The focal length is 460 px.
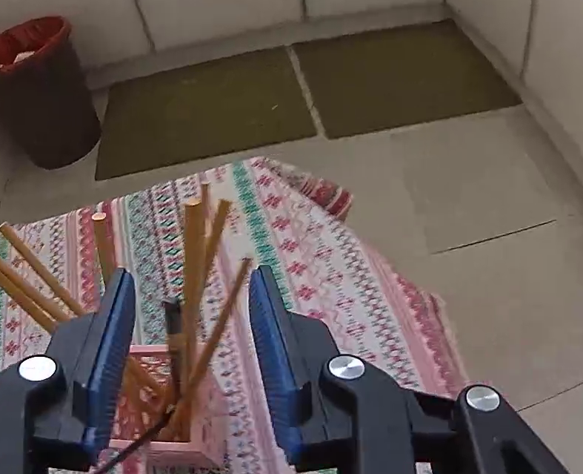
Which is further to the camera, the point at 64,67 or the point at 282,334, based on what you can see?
the point at 64,67

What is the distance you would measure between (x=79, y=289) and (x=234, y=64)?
33.87 inches

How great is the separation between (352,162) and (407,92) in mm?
264

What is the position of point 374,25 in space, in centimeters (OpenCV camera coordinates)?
(24.7, -55.8, 113.8)

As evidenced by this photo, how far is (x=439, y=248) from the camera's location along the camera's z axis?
0.760m

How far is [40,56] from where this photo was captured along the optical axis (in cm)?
74.5

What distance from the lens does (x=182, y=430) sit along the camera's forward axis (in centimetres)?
28.0

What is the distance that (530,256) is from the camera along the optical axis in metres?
0.726

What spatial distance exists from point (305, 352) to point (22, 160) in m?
1.154

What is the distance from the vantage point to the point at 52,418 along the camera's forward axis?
0.068m

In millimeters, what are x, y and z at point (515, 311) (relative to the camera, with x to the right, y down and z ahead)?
(367, 128, 672)

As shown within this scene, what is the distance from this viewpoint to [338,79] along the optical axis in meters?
1.058

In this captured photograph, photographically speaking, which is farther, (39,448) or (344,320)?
(344,320)

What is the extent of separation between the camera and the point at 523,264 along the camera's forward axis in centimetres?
71.9

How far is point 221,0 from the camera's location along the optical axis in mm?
997

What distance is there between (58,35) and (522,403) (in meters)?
1.061

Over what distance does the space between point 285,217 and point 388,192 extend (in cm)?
40.5

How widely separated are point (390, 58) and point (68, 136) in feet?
2.662

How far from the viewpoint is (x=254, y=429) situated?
1.188ft

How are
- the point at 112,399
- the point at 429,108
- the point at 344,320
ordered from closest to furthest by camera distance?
the point at 112,399 → the point at 344,320 → the point at 429,108

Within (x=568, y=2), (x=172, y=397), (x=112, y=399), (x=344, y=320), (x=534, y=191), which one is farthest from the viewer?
(x=534, y=191)

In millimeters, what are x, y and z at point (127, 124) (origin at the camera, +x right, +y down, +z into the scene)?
(-396, -269, 1031)
